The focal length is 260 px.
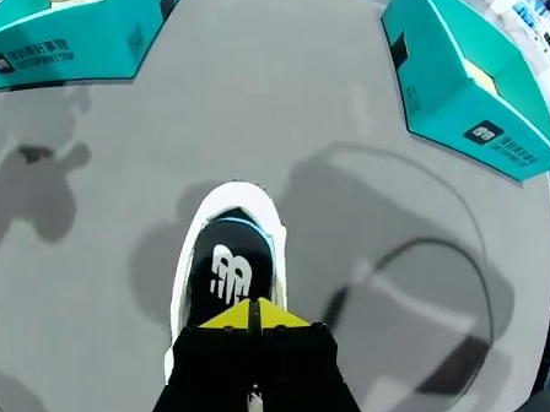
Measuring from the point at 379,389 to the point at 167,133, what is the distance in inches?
16.16

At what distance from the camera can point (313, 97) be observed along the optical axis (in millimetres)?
323

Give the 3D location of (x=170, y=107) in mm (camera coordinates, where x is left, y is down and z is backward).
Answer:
(128, -123, -287)

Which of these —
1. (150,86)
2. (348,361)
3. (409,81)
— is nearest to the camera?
(348,361)

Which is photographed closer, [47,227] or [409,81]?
[47,227]

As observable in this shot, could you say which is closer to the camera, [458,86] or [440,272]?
[458,86]

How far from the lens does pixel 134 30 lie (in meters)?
0.240

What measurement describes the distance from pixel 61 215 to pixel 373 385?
0.433 m

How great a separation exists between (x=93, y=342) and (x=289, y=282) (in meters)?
0.233

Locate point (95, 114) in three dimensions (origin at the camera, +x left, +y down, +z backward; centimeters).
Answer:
(23.4, -12.2, -26.9)

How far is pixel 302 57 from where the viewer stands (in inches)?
13.33

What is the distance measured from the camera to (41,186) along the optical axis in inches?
9.24

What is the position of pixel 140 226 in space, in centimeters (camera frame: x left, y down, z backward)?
(14.2, 2.2, -25.1)

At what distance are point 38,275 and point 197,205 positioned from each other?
0.227m

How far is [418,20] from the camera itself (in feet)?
0.923

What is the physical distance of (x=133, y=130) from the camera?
0.895 feet

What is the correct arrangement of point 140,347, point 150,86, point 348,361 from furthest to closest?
1. point 150,86
2. point 348,361
3. point 140,347

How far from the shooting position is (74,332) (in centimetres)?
20.6

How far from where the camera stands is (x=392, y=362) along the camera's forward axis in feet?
0.849

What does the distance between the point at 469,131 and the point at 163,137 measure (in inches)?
16.42

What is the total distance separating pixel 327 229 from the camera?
0.283 m

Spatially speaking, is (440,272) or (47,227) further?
(440,272)

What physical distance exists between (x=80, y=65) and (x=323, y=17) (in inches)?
15.89
